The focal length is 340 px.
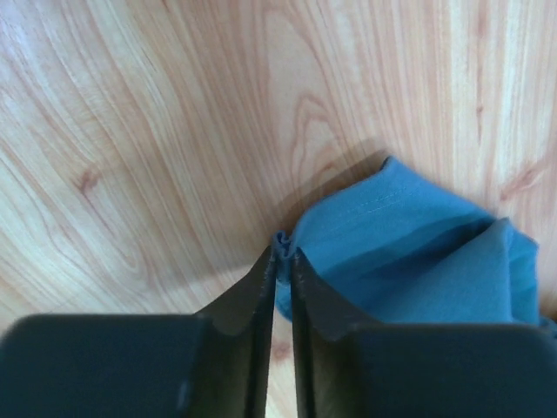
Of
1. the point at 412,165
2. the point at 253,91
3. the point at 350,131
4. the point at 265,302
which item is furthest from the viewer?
the point at 412,165

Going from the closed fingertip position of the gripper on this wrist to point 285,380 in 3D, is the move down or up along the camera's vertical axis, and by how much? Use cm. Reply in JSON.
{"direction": "down", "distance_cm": 7.9}

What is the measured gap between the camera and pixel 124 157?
0.11 meters

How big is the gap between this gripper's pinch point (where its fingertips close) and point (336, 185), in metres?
0.04

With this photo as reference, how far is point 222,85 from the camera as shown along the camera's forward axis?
11.1 cm

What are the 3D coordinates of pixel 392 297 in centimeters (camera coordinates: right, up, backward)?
(5.3, -4.2, -16.7)

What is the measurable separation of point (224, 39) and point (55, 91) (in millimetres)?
51

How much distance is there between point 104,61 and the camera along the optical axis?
9.5 centimetres

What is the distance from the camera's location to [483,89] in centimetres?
15.3

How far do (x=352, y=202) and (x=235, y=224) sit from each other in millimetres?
50

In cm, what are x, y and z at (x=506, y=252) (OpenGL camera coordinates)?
(11.6, -2.2, -17.5)

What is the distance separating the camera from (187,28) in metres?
0.10

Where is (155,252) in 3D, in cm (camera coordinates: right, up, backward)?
(-4.9, -1.6, -12.9)

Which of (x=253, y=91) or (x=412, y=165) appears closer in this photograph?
(x=253, y=91)

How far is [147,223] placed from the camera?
4.82 inches

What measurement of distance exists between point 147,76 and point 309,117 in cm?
5.7

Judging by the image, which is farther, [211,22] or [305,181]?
[305,181]

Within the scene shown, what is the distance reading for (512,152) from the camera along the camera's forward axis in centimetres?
18.2

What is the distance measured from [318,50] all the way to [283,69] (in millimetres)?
14

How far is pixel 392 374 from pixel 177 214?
0.11 m

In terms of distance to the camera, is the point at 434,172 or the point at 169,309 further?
the point at 434,172

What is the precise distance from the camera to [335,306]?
0.09 meters

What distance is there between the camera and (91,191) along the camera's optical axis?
11.0cm

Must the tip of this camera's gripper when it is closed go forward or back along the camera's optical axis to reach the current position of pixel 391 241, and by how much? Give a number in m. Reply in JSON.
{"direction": "forward", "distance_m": 0.020}

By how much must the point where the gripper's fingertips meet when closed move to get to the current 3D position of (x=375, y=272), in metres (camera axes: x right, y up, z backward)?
(0.048, -0.010, -0.024)

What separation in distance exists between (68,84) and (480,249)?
187 mm

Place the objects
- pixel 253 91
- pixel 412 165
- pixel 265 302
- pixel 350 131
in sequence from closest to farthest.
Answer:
pixel 265 302 < pixel 253 91 < pixel 350 131 < pixel 412 165
